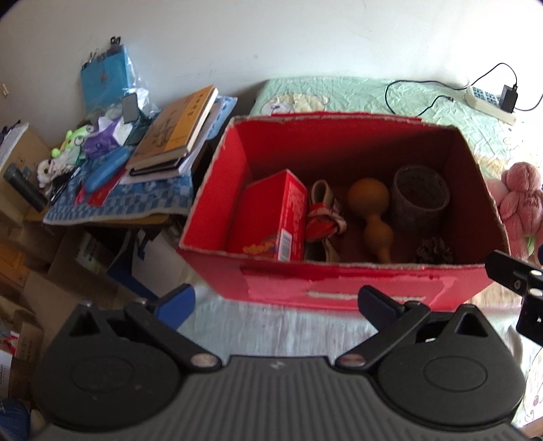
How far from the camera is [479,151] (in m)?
0.374

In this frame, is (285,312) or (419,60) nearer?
(285,312)

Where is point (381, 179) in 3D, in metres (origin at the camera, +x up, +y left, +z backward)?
(0.066, -0.146, -0.338)

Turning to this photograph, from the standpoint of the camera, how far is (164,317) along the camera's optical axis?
9.6cm

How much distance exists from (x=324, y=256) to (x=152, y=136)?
48.7cm

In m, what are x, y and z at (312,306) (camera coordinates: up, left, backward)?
(-0.088, -0.035, -0.262)

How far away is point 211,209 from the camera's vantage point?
0.251 meters

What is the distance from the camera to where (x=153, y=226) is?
1.375 feet

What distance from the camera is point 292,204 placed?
11.20 inches

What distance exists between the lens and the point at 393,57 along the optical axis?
1.653 feet

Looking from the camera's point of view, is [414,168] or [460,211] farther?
[414,168]

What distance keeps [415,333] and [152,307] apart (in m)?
0.104

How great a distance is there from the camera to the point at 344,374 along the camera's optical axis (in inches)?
2.16

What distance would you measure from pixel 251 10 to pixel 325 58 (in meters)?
0.238

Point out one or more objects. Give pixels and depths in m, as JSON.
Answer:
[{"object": "pine cone", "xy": [434, 251], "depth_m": 0.243}, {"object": "red carton", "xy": [272, 217], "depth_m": 0.271}, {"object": "dark woven cup", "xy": [421, 197], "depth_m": 0.336}, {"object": "red cardboard box", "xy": [339, 288], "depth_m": 0.202}, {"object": "blue checked cloth", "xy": [129, 200], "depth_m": 0.453}, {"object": "tan gourd", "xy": [372, 210], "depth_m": 0.294}]

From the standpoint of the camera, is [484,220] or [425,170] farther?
[425,170]

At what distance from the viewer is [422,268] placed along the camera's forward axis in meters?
0.156

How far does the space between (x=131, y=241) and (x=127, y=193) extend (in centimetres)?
49.1
